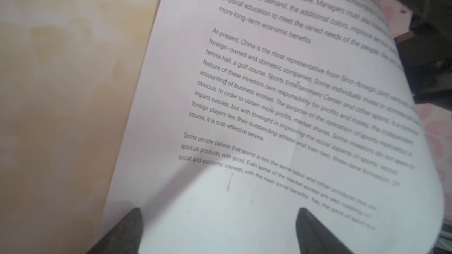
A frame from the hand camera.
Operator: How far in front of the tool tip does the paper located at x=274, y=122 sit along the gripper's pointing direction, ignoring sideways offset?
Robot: 4 centimeters.
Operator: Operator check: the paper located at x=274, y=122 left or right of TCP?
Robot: Right.
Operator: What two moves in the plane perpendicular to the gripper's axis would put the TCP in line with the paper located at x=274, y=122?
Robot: 4 centimeters to the right, 3 centimeters up.
